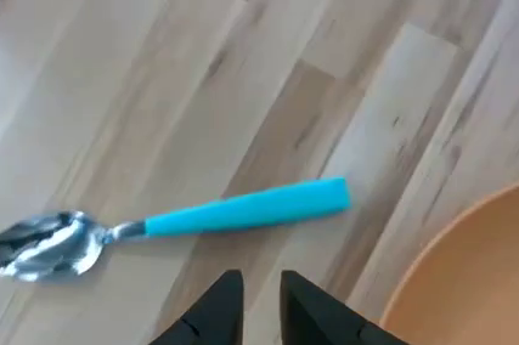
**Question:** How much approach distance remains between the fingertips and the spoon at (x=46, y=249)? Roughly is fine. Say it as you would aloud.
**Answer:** Eleven centimetres

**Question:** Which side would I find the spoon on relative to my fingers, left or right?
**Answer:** Left

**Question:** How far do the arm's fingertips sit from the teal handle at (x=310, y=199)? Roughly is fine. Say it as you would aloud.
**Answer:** Eleven centimetres

